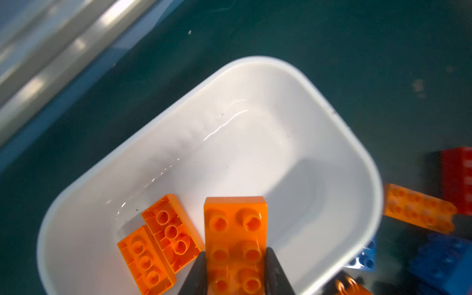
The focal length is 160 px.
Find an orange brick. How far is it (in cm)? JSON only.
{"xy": [235, 216], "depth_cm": 7.9}
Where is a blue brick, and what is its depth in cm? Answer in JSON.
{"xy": [362, 262], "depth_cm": 15.6}
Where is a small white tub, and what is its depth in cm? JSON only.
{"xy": [253, 135], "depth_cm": 18.8}
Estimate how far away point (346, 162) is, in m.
0.13
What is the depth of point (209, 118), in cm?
17.1
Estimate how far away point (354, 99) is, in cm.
19.4
